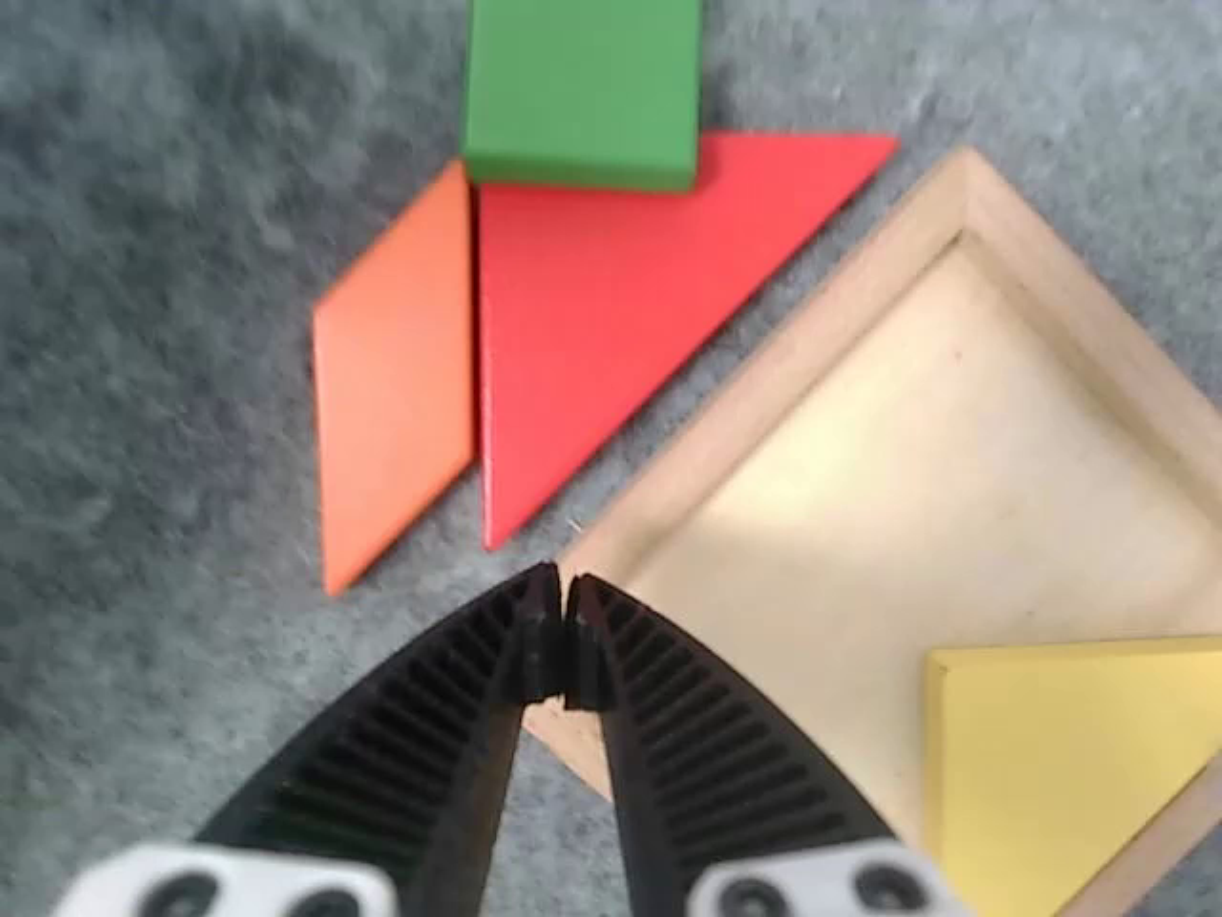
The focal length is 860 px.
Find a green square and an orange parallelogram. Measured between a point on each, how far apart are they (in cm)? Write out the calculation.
Green square: at (583, 86), depth ≈ 13.5 cm
Orange parallelogram: at (390, 373), depth ≈ 14.0 cm
Difference in the image plane ≈ 5.4 cm
Depth difference = 14.0 - 13.5 = 0.5 cm
Straight-line distance = √(difference in the image plane² + depth difference²) = √(5.4² + 0.5²) = 5.4 cm
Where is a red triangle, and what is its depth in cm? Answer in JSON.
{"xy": [631, 285], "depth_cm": 14.0}
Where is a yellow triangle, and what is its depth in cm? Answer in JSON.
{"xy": [1060, 755], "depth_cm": 15.6}
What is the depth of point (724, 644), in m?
0.157
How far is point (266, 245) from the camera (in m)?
0.145
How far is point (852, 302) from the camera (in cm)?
14.8
